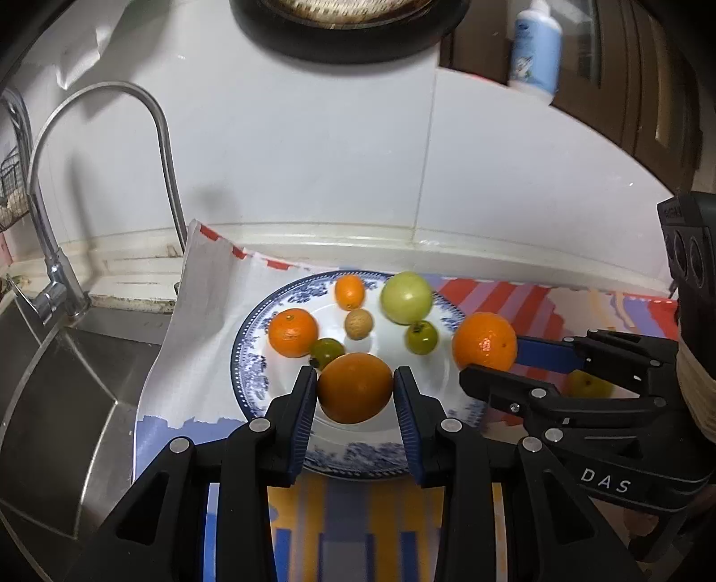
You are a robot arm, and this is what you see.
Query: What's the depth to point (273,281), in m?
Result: About 0.286 m
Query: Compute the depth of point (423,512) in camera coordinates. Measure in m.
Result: About 0.134 m
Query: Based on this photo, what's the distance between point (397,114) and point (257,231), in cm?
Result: About 20.0 cm
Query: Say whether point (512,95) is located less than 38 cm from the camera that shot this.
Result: Yes
